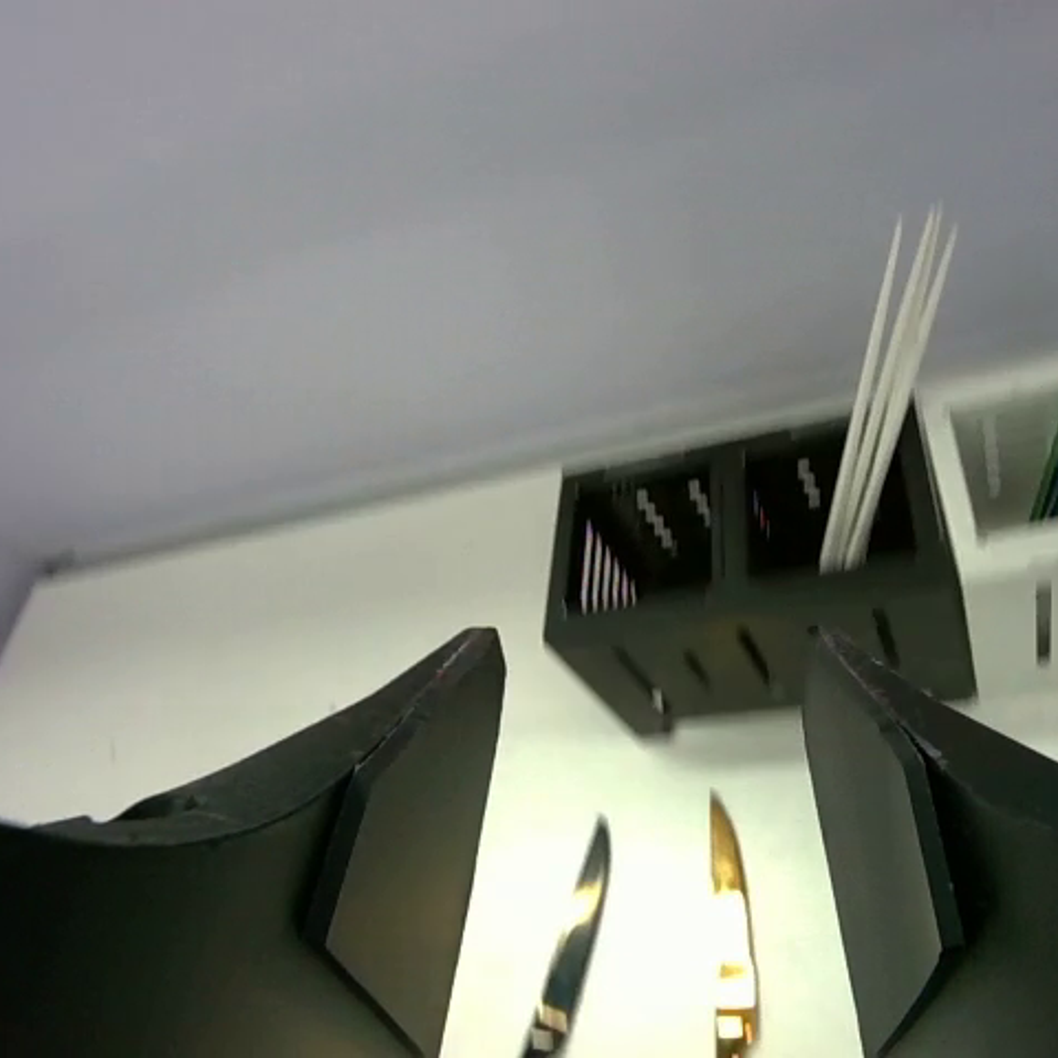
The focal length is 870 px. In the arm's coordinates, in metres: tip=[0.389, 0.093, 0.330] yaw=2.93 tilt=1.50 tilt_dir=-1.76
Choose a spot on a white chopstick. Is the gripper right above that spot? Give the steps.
White chopstick: at (838, 523)
Spot straight below the gripper: (901, 974)
Offset right in the picture: about 0.012 m, ignoring height (the point only appears left of the landing spot because of the viewpoint)
Offset up in the picture: about 0.186 m
Picture right, in the arm's axes = (cos(yaw), sin(yaw)) = (cos(2.93), sin(2.93)) = (-0.978, 0.210)
Picture up, in the arm's axes = (-sin(yaw), cos(yaw)) = (-0.210, -0.978)
Move = offset right * picture right + offset up * picture up = 0.012 * (-0.978, 0.210) + 0.186 * (-0.210, -0.978) = (-0.051, -0.179) m
Goal = tip + move = (0.389, 0.093) + (-0.051, -0.179) = (0.338, -0.086) m
Length of the move = sqrt((-0.051)^2 + (-0.179)^2) = 0.186 m
Lined up (within 0.02 m)? 0.186 >= 0.02, so no
